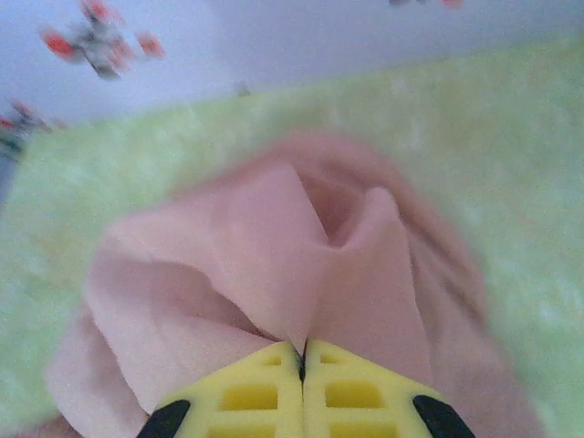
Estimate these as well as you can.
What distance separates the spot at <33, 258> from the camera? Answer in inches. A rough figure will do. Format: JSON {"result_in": 16}
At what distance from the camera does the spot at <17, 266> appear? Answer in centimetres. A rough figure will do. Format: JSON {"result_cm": 42}
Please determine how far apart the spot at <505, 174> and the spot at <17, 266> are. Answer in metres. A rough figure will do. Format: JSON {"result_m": 0.51}
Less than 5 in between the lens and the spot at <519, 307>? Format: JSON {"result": false}
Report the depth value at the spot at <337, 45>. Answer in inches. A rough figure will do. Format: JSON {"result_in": 12}
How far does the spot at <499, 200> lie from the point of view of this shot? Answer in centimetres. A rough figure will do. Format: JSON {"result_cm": 24}
